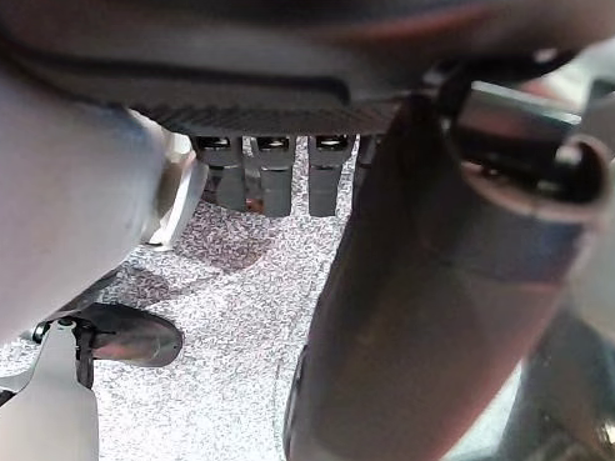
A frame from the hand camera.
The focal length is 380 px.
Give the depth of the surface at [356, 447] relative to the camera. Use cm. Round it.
I'd estimate 8 centimetres.

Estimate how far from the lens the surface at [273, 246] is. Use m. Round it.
The depth is 0.54 metres.

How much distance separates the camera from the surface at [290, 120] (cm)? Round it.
Somewhere near 7 centimetres.

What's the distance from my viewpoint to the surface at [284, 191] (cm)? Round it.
Depth: 15 centimetres.

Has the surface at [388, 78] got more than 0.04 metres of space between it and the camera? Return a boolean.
True

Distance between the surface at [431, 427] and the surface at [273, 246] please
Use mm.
Straight line: 477 millimetres.

